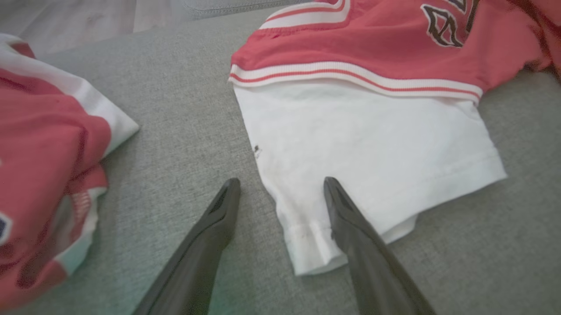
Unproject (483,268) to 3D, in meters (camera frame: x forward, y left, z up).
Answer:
(0.086, -0.085, -0.043)

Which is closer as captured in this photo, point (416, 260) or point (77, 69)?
point (416, 260)

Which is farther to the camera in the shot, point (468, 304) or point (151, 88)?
point (151, 88)

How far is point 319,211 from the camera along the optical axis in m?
0.096

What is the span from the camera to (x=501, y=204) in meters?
0.101

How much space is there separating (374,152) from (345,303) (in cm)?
7.2

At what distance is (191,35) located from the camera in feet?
0.694

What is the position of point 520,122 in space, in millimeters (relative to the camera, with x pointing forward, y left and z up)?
(130, -154, 29)

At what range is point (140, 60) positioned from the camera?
0.589ft

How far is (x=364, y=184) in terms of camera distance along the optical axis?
0.103 m

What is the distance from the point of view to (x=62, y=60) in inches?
7.74

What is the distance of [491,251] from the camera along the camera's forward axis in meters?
0.089

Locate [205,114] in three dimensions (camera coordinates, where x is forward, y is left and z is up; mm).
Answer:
(132, 47, 33)

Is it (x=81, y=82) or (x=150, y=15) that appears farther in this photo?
(x=150, y=15)

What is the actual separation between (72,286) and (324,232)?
10.3 cm

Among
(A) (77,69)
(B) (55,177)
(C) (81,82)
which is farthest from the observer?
(A) (77,69)

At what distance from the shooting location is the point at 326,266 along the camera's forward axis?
83 mm

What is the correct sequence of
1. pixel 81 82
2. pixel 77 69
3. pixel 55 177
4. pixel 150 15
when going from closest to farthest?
pixel 55 177, pixel 81 82, pixel 77 69, pixel 150 15

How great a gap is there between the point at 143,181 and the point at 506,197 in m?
0.182

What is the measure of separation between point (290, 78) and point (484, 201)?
124 mm

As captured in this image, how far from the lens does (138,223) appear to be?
0.094 metres

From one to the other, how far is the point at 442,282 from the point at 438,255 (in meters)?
0.011

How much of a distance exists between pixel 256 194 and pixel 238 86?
0.255 feet
